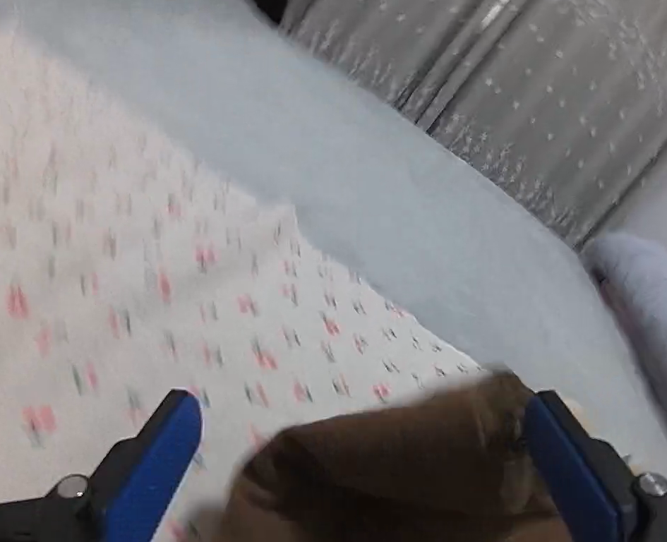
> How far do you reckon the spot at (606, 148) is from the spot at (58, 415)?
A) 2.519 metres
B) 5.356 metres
A) 2.519 metres
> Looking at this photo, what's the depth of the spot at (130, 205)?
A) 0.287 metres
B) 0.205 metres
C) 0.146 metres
A) 0.287 metres
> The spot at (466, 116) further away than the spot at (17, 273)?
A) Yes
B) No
A) Yes
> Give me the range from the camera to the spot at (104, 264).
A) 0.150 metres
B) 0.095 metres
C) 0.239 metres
C) 0.239 metres
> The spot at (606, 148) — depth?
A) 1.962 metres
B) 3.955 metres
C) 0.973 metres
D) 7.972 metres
A) 1.962 metres
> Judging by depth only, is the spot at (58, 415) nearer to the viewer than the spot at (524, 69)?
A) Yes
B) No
A) Yes
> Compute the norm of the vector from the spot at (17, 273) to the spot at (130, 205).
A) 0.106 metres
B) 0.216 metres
A) 0.106 metres
